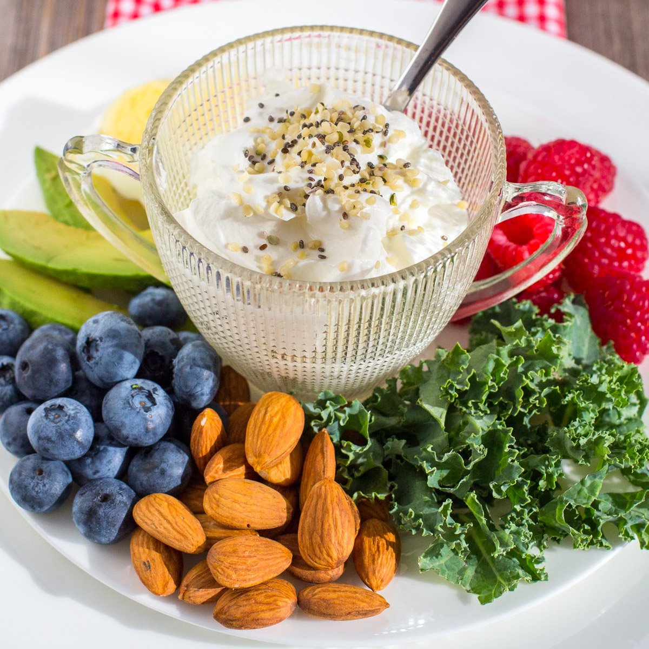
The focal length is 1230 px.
> Measured side to side, is the yogurt swirl larger than 3.5cm? Reply YES or NO.
YES
> Measured side to side, is the nut @ (246, 505) larger than 2.2cm? Reply YES or NO.
NO
> Measured side to side, is the almond @ (326, 526) larger than 3cm? Reply YES or NO.
NO
> Quick question, how long is the almond @ (326, 526)?
About 2.1cm
> How long is the nut @ (246, 505), measured along its longest visible side?
About 2.1cm
> Need the raspberry @ (571, 167)'s length.
About 2.7cm
> Which is nearer to us in this shot, the raspberry @ (571, 167) or the almond @ (326, 526)?
The almond
